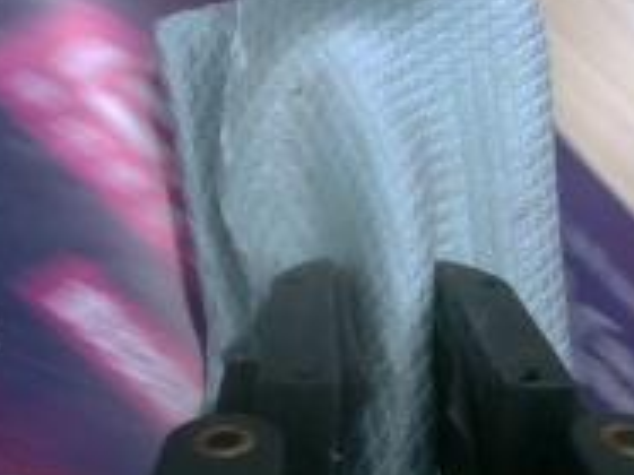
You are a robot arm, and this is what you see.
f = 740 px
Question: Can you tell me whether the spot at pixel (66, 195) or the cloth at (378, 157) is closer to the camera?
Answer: cloth at (378, 157)

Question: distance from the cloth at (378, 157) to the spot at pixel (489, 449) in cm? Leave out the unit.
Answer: 4.3

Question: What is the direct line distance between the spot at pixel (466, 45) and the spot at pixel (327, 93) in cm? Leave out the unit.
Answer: 2.6

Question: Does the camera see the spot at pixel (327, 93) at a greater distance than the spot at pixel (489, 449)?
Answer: Yes.

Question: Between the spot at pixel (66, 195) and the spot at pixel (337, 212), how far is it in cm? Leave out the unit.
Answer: 5.1

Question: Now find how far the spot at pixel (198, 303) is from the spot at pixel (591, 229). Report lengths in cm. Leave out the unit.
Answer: 8.3

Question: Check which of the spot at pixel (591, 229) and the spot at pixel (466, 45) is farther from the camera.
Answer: spot at pixel (591, 229)

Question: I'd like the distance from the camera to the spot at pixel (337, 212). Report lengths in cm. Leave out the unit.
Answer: 9.9

